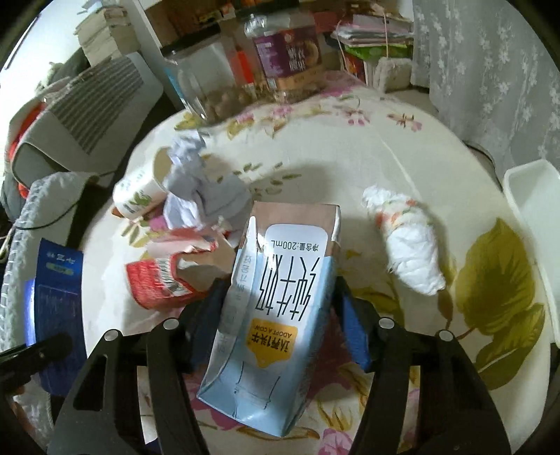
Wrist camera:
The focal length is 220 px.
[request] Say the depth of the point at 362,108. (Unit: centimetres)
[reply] 23.5 cm
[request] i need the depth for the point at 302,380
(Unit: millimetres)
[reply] 80 mm
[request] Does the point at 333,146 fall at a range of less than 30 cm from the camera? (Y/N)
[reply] Y
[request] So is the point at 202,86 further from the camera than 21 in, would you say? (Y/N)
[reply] N
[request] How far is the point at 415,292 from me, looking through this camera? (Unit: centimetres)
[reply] 12.2 cm
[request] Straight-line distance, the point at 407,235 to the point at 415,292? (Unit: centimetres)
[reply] 4.2 cm
